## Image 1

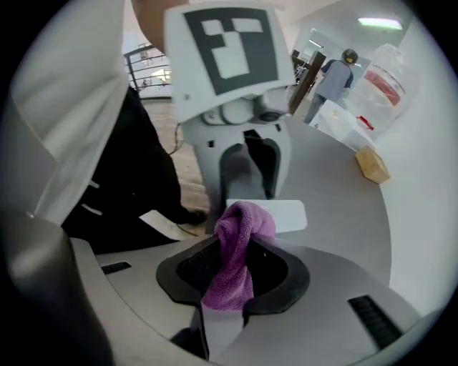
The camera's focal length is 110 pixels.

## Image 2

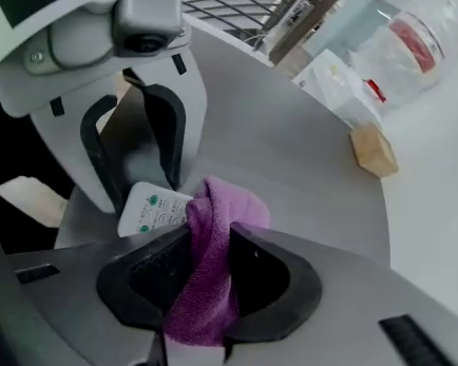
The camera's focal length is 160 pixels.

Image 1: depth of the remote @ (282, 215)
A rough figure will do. 16 centimeters
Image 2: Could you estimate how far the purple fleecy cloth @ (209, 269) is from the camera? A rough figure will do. 10 centimeters
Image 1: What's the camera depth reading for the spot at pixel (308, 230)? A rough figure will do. 16 centimeters
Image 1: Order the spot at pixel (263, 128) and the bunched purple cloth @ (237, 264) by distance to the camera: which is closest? The bunched purple cloth @ (237, 264)
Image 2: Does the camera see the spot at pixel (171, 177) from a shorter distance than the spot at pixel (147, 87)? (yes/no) No
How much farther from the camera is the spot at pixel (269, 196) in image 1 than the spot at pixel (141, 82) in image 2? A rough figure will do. 10 centimeters
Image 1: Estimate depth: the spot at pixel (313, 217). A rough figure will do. 18 centimeters
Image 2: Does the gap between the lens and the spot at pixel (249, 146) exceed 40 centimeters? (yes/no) No
